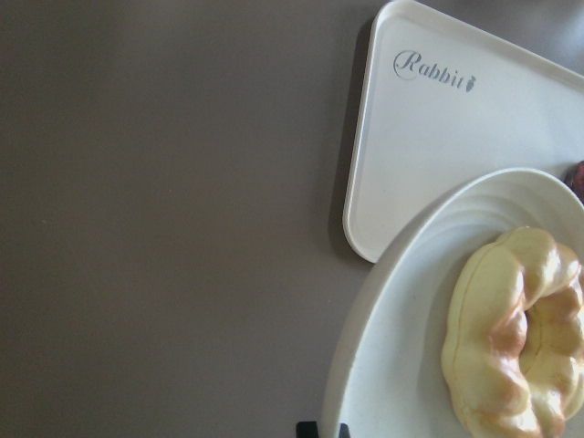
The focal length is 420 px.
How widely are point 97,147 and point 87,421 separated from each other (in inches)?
7.10

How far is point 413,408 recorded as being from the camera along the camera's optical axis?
19.0 centimetres

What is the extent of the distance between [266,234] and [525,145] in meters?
0.279

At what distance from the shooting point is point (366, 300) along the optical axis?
0.501ft

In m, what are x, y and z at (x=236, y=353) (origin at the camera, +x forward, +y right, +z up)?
(0.312, -0.041, -0.097)

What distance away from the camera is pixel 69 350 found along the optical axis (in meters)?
0.274

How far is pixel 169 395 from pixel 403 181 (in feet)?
0.819

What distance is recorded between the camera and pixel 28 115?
272 mm

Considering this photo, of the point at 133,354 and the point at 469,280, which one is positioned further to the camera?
the point at 133,354

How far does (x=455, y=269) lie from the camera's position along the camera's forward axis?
20.3 cm

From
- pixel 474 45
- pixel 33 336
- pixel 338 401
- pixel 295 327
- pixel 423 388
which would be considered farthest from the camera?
pixel 474 45

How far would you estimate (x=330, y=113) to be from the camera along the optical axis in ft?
1.137

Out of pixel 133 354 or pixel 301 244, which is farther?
pixel 301 244

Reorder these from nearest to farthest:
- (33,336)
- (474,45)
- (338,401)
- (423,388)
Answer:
(338,401), (423,388), (33,336), (474,45)

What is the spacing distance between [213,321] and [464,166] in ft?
0.854

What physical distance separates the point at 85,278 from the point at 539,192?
0.272m

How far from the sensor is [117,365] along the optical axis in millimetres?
284

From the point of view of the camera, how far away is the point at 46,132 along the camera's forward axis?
0.275m

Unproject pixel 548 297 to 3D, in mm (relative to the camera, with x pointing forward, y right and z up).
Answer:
(214, 130, -38)

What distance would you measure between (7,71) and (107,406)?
0.742 ft

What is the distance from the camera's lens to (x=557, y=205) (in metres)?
0.211

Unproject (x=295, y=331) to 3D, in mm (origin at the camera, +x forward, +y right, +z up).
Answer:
(329, 2, -85)

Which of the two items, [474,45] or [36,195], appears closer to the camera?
[36,195]
